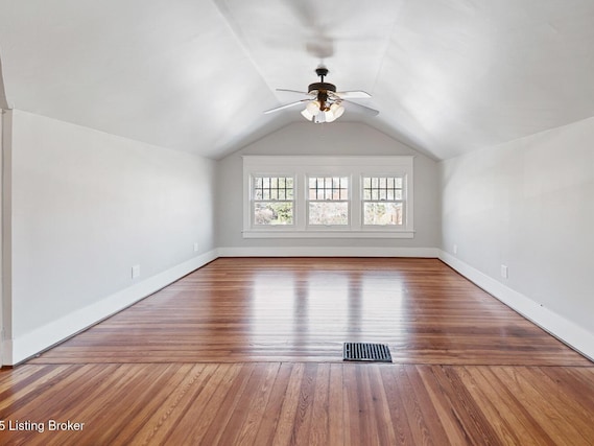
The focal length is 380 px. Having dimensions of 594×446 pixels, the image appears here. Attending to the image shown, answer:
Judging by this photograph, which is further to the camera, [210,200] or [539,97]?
[210,200]

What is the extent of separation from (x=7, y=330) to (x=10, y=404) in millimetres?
687

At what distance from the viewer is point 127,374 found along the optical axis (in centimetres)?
265

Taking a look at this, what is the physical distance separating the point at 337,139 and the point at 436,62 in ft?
13.9

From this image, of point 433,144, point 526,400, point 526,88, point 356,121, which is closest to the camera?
point 526,400

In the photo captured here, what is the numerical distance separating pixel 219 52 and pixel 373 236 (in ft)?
16.5

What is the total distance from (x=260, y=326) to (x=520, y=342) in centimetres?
227

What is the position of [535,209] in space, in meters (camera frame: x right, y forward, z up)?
(2.32, 3.70, 0.13)

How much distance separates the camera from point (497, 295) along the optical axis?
4.55 metres

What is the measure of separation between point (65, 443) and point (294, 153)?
645 cm

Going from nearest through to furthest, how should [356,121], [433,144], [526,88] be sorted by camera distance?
[526,88]
[433,144]
[356,121]

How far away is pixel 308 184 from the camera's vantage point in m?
7.87

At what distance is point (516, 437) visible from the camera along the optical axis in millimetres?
1923

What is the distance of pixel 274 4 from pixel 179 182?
330 centimetres

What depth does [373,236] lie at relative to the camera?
7.74 meters

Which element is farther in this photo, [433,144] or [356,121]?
[356,121]

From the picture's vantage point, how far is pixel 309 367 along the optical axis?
2747mm

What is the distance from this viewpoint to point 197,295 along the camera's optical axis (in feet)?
15.9

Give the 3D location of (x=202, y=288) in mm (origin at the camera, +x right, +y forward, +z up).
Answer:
(-1286, 5173, -891)

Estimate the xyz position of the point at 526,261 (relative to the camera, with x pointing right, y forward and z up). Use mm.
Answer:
(2342, 3873, -394)

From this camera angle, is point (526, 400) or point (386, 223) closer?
point (526, 400)

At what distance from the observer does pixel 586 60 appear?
2.31 metres

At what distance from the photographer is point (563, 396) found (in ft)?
7.59
